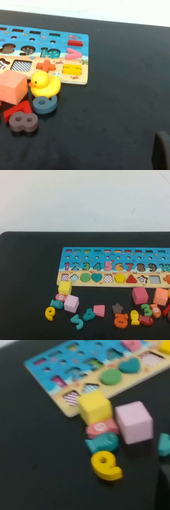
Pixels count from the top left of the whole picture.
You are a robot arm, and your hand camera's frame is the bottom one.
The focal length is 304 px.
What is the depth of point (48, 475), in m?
0.39
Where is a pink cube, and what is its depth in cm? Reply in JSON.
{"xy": [134, 422], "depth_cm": 37.5}
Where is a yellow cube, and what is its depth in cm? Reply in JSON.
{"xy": [94, 407], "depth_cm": 41.1}
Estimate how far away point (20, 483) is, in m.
0.39
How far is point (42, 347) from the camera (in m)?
0.61
